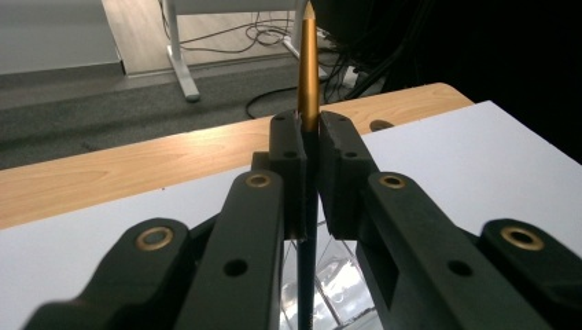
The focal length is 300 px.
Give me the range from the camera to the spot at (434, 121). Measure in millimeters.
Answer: 488 mm
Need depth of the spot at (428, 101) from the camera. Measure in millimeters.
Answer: 571 mm
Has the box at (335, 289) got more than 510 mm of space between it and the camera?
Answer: nope
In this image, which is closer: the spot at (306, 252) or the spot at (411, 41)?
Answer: the spot at (306, 252)
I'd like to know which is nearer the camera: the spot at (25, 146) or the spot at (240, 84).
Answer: the spot at (25, 146)
